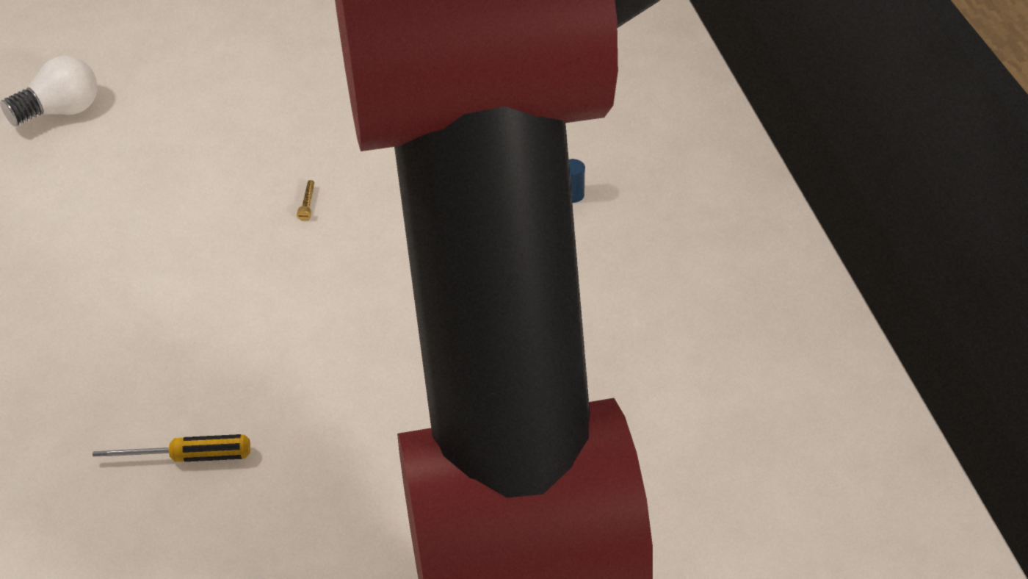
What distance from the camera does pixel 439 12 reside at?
0.56 meters

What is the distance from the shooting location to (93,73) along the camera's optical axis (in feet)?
4.00

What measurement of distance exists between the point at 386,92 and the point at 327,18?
0.80m

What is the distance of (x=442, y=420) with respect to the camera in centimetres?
65.5

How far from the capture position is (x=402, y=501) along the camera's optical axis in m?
0.93

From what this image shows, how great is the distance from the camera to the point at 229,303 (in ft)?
3.50

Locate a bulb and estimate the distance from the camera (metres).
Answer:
(53, 91), 1.197 metres

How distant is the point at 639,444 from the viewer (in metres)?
0.96

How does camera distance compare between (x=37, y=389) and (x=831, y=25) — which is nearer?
(x=37, y=389)

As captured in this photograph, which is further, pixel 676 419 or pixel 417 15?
pixel 676 419

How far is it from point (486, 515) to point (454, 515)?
0.01 meters

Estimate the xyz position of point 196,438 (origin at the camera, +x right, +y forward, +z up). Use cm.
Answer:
(-21.5, 95.2, -10.1)

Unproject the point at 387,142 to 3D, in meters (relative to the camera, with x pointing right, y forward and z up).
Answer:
(-0.054, 0.598, 0.063)

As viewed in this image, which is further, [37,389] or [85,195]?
[85,195]

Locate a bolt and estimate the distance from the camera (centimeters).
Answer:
[305,209], 112.4 centimeters

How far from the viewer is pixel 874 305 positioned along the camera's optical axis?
1280 millimetres

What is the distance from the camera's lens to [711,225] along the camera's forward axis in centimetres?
111.8

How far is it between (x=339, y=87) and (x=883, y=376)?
54.5 cm

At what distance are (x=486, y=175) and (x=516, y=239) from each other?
0.03 m
